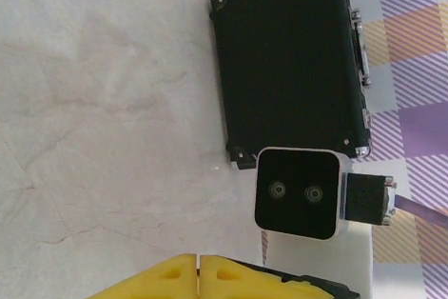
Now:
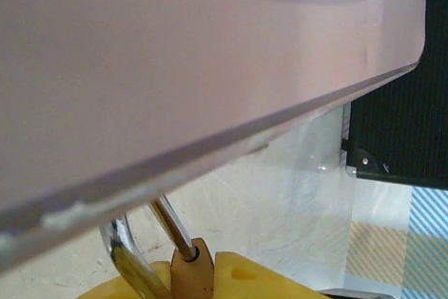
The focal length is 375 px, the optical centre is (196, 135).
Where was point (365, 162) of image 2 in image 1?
[241, 155]
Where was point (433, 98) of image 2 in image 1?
[272, 99]
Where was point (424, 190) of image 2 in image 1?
hidden
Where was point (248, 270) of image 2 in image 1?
on the gripper
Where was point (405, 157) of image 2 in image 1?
[265, 145]
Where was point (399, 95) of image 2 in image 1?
[252, 102]
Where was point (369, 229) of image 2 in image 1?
hidden
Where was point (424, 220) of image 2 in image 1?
hidden
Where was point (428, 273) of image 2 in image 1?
hidden
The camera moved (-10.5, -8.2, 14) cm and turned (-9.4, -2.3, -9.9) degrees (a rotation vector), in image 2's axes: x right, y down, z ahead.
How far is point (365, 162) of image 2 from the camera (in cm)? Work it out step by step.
Match in image 1: (241, 155)
Lens distortion: small
Corrected for the turn = (241, 155) rotated by (9.4, 2.3, 9.9) degrees = (258, 102)
Disparity in x = 258 - 365 = -107 px
Pixels from centre = 258 - 196 = 62 px
Depth = (focal length * move right - pixels from centre * move ahead) / disparity = (375 * (-10.5) - 62 * 14) / (-107) = (-3937.5 - 868) / (-107) = -4805.5 / (-107) = 44.9 cm
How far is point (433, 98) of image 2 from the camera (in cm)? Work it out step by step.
Match in image 1: (272, 99)
Lens distortion: small
Corrected for the turn = (272, 99) rotated by (9.4, 2.3, 9.9) degrees = (301, 51)
Disparity in x = 301 - 433 = -132 px
Pixels from centre = 301 - 196 = 105 px
Depth = (focal length * move right - pixels from centre * move ahead) / disparity = (375 * (-10.5) - 105 * 14) / (-132) = (-3937.5 - 1470) / (-132) = -5407.5 / (-132) = 41.0 cm
